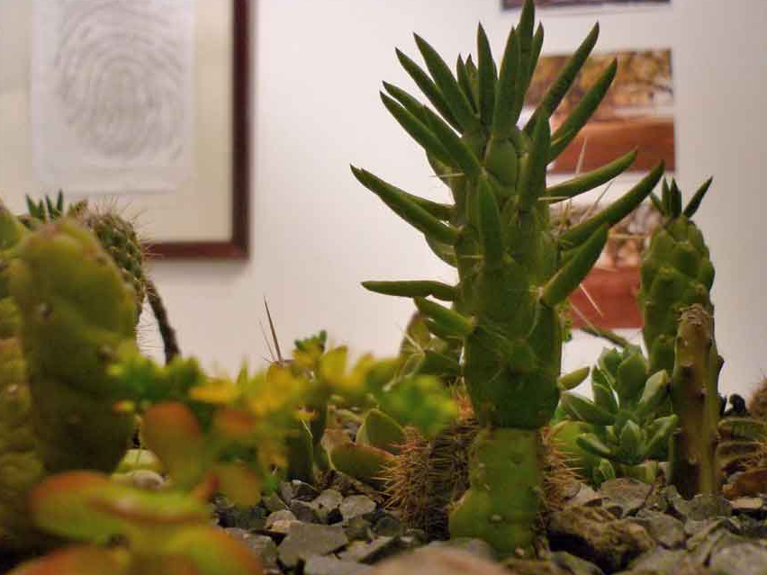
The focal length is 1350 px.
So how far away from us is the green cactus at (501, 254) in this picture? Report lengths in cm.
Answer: 28.2 centimeters
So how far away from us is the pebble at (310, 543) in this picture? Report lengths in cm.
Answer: 28.5 centimeters
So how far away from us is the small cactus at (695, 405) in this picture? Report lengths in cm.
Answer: 35.0 centimeters
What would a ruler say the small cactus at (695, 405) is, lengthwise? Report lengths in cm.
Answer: 5.0 centimeters
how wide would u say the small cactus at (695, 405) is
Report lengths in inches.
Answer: 0.5 inches
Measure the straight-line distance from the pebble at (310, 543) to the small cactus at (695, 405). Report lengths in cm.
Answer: 12.1 centimeters
